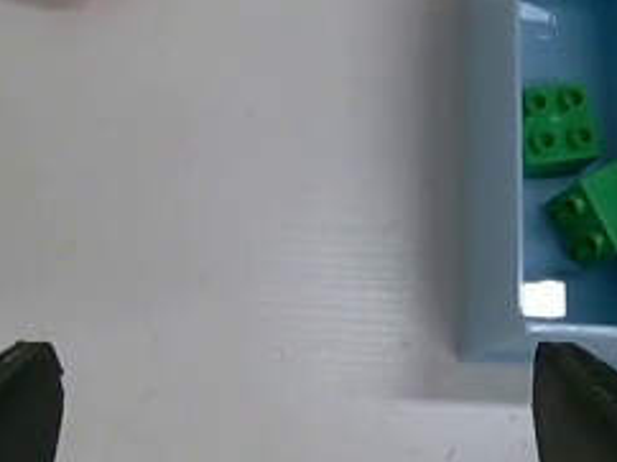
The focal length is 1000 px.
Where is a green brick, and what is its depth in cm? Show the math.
Position in the image: (562, 136)
Opposite edges: (562, 82), (562, 174)
Size in pixels = 174 - 82 = 92 px
True size ≈ 3.8 cm
Distance = focal length × true size / size in pixels = 1000 × 3.8 / 92 = 41.3 cm
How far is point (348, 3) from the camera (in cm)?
41.8
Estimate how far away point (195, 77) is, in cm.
39.9
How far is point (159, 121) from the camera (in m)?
0.393
